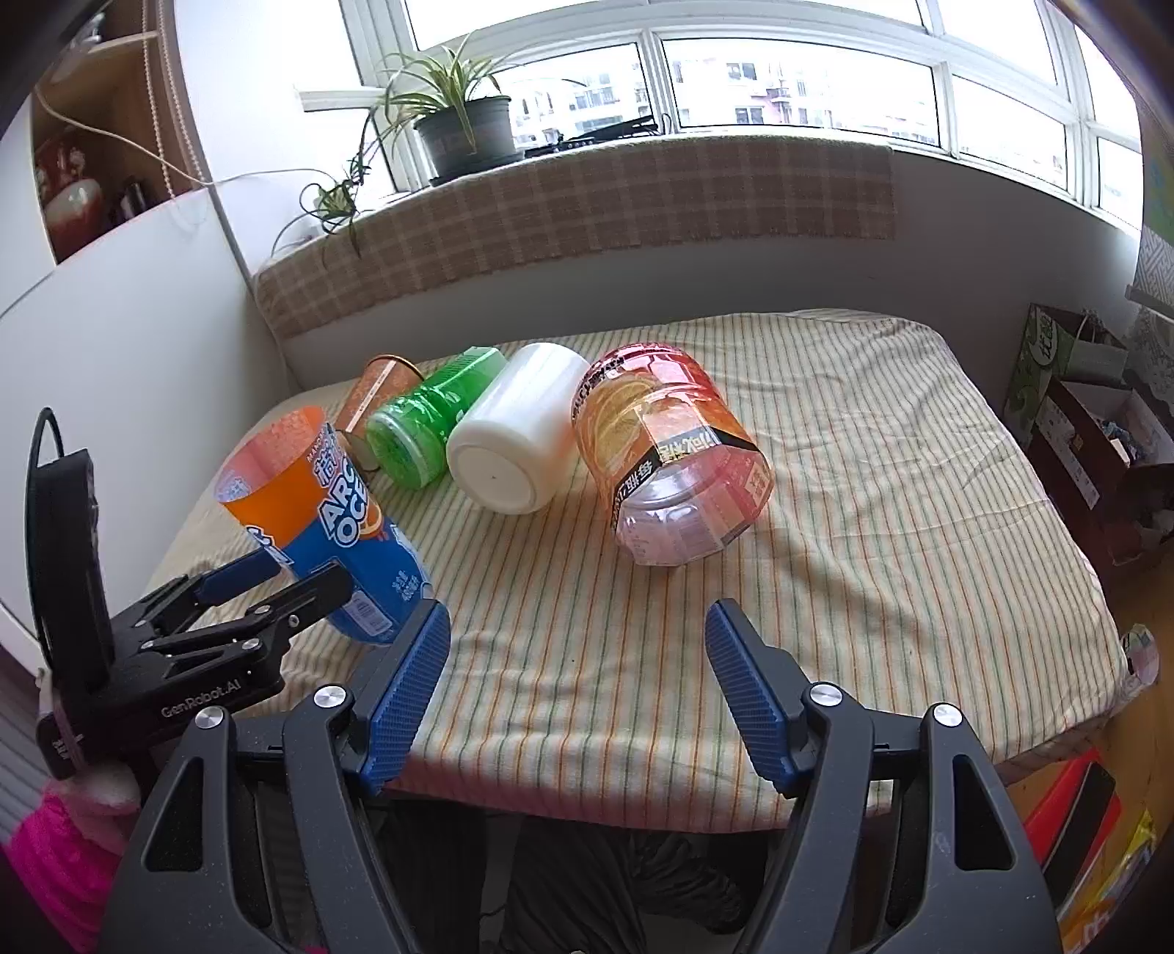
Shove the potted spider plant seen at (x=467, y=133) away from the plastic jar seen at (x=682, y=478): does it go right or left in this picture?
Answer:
left
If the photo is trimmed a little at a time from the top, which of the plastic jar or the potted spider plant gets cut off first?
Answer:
the potted spider plant
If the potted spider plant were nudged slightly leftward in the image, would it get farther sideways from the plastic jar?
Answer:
yes
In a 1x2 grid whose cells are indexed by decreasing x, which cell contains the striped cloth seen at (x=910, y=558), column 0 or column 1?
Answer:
column 0
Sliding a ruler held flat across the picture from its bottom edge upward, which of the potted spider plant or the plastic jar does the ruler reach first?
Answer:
the plastic jar
